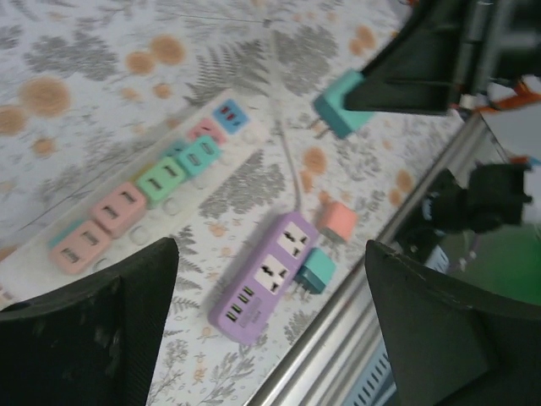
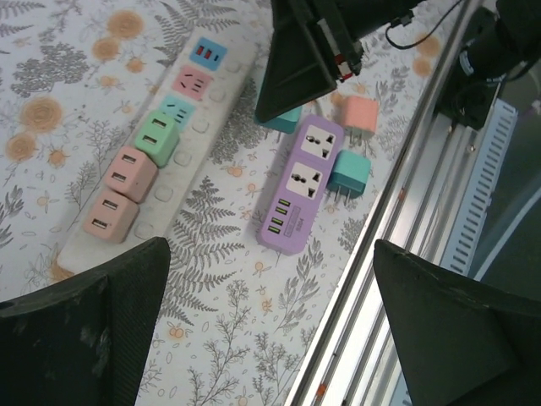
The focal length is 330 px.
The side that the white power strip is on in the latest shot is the left.
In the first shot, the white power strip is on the left.
